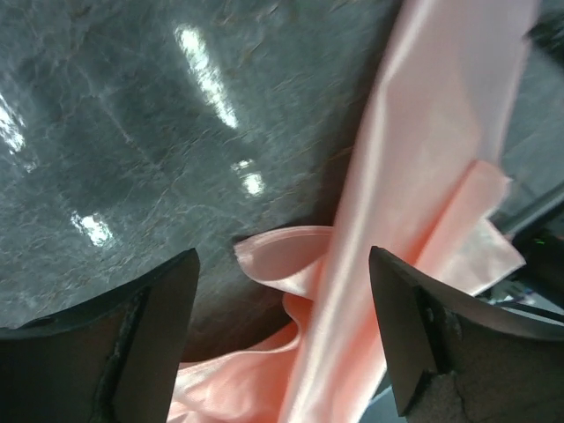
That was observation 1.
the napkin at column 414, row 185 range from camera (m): 0.234
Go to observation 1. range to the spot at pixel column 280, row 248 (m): 0.207
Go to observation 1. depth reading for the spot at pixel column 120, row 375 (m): 0.079
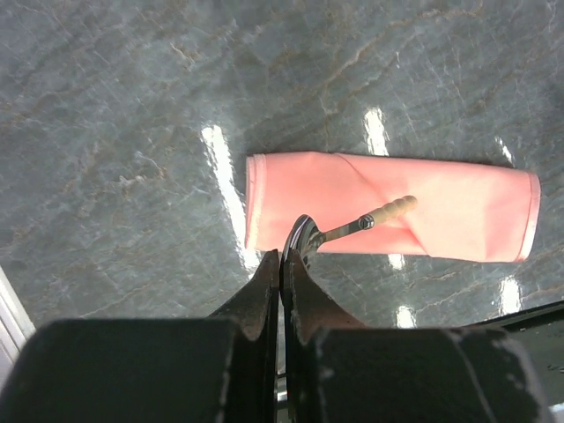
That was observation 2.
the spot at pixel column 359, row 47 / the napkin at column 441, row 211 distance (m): 0.150
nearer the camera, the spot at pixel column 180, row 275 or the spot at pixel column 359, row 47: spot at pixel column 359, row 47
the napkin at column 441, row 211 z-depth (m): 0.291
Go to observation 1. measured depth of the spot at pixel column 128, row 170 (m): 0.154
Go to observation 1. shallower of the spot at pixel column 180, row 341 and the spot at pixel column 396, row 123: spot at pixel column 180, row 341
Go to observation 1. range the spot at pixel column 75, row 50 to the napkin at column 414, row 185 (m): 0.201
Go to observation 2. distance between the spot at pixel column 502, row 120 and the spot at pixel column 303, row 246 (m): 0.249
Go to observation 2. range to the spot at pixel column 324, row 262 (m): 0.320
